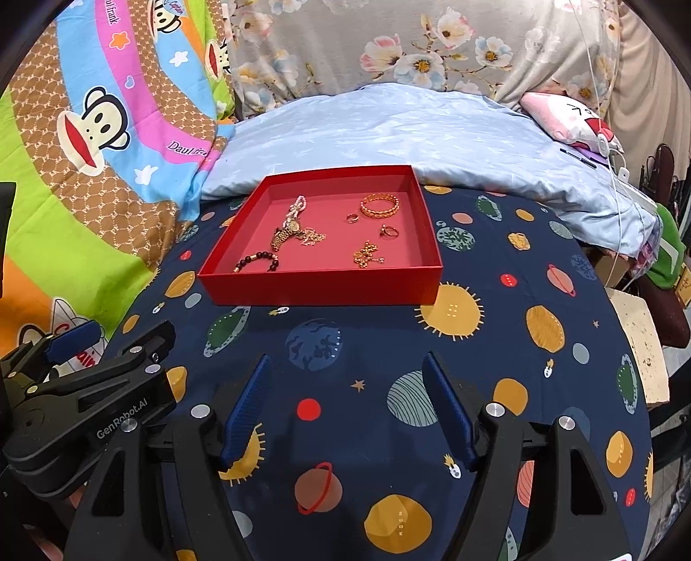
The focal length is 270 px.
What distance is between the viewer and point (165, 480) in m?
0.151

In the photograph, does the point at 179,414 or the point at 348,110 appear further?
the point at 348,110

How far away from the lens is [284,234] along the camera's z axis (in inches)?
13.78

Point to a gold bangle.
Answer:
[379,205]

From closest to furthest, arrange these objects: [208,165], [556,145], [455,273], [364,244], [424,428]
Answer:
[424,428] → [455,273] → [364,244] → [208,165] → [556,145]

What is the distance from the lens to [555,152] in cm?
52.4

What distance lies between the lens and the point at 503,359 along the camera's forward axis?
8.09 inches

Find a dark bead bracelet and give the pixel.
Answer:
(257,261)

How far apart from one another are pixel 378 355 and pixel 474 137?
0.619 metres

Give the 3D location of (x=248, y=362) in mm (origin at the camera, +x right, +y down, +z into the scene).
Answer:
(-93, 67, 233)

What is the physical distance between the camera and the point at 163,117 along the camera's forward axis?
0.468 metres

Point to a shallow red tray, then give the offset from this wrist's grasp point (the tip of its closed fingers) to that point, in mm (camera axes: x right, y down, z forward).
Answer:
(320, 291), offset (-26, -35, 122)

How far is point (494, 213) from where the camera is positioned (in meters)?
0.361

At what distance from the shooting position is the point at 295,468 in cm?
16.7

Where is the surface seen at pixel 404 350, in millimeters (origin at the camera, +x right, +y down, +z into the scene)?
(50, 53, 227)

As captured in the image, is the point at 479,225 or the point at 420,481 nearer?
the point at 420,481

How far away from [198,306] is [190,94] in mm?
699

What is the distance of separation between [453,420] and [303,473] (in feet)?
0.483

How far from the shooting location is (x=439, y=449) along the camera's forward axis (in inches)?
6.52

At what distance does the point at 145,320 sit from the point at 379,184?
1.324ft

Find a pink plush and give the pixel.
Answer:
[570,117]
